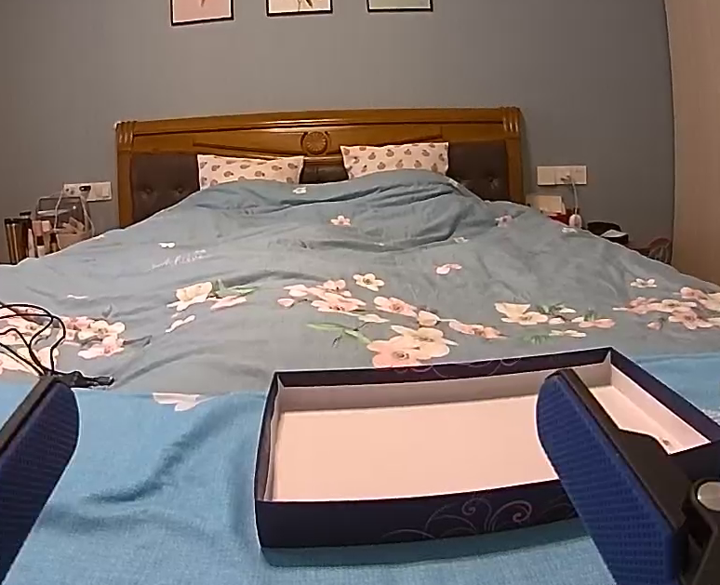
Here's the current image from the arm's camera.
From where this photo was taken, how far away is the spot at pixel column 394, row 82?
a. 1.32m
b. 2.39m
b
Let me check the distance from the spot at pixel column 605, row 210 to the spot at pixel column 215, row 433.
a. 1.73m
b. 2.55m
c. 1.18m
b
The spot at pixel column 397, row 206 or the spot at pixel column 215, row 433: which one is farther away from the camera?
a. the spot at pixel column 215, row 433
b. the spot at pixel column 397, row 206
b
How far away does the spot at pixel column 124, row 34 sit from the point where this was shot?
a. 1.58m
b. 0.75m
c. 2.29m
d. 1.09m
c
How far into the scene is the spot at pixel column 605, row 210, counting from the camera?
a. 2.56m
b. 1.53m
a
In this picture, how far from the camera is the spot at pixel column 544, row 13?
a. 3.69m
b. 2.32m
b
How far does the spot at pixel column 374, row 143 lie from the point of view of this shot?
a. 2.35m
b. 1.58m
a
